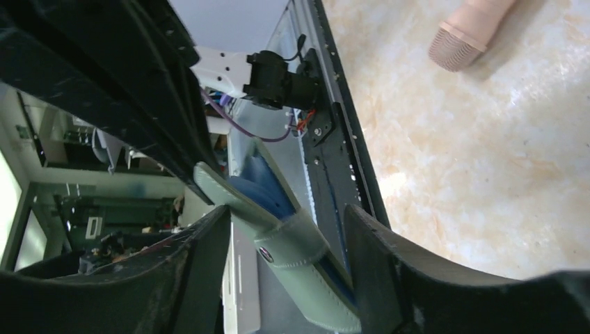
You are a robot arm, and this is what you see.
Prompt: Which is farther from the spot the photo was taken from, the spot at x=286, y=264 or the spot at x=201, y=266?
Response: The spot at x=286, y=264.

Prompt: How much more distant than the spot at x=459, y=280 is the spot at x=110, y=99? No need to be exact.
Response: About 6 centimeters.

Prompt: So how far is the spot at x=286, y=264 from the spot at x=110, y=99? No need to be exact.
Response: About 10 centimeters.

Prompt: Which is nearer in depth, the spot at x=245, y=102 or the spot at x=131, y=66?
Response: The spot at x=131, y=66.

